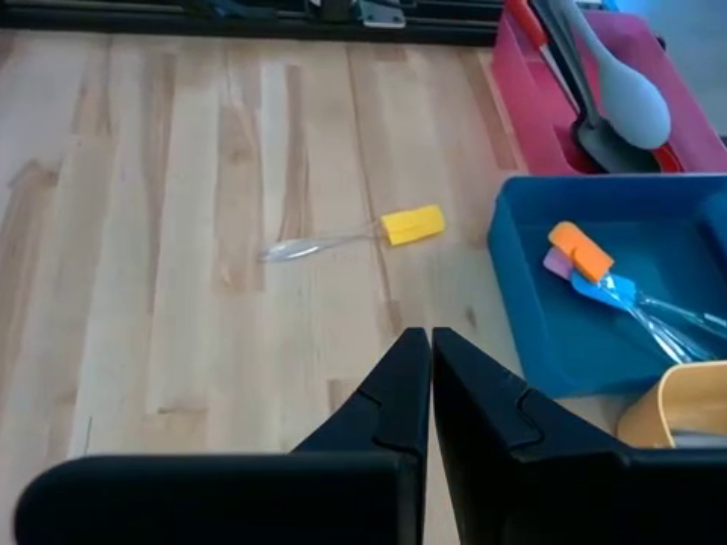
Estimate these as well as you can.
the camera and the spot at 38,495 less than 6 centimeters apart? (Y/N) Y.
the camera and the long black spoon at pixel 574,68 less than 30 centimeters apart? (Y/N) N.
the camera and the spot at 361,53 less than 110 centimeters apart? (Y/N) Y.
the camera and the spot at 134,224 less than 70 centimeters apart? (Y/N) Y.
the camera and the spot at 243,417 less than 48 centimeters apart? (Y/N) Y.
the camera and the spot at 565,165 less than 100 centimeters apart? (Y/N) Y.
